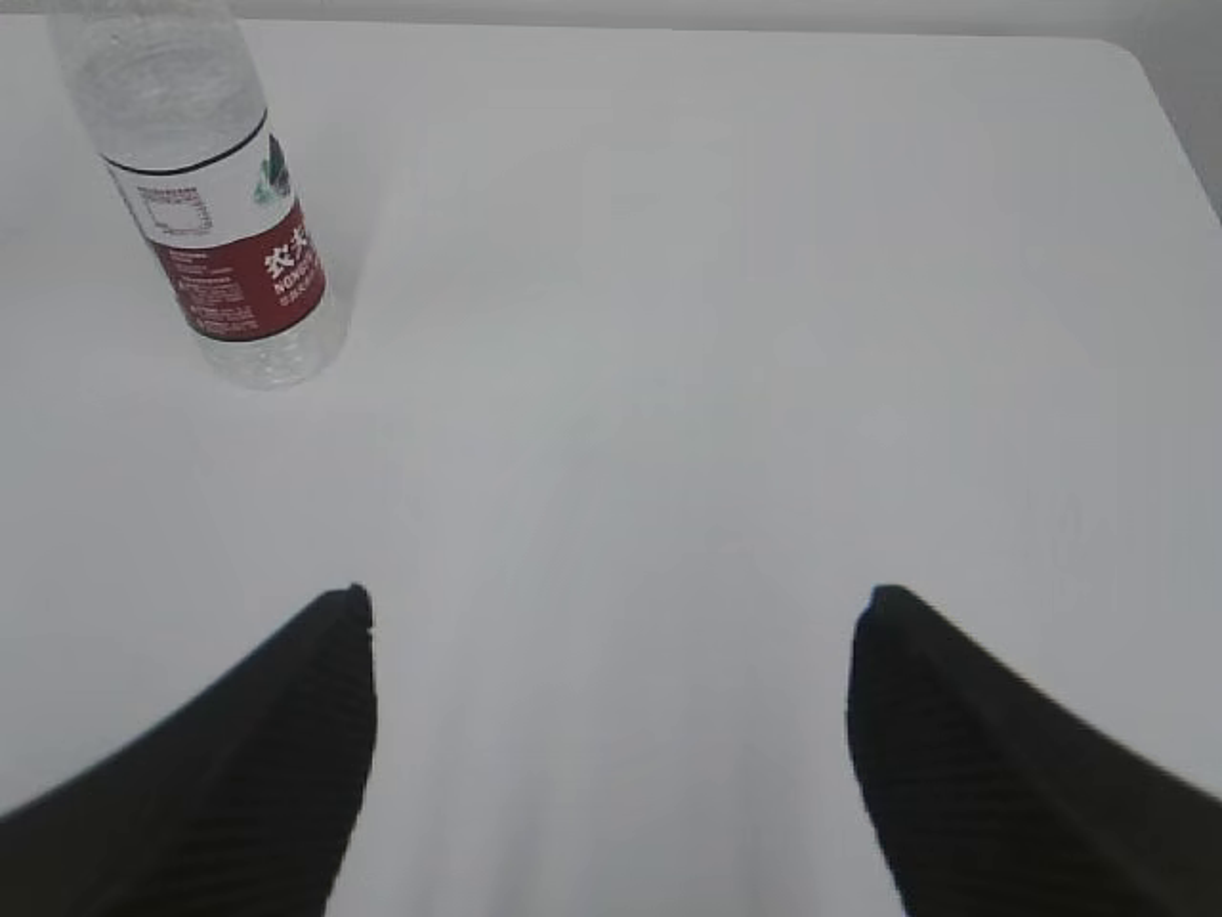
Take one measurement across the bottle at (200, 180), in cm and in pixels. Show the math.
Real size ≈ 5.9 cm
Opposite edges: (128, 210), (280, 149)
Apparent size = √((280 - 128)² + (210 - 149)²) = 164 px
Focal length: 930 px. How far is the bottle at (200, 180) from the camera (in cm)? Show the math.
Distance from the camera = focal length · real size / apparent size = 930 · 5.9 / 164 = 33.5 cm
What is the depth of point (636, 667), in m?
0.345
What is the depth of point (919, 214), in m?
0.499
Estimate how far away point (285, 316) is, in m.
0.397
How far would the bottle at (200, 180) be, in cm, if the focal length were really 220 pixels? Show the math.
Distance from the camera = focal length · real size / apparent size = 220 · 5.9 / 164 = 7.9 cm
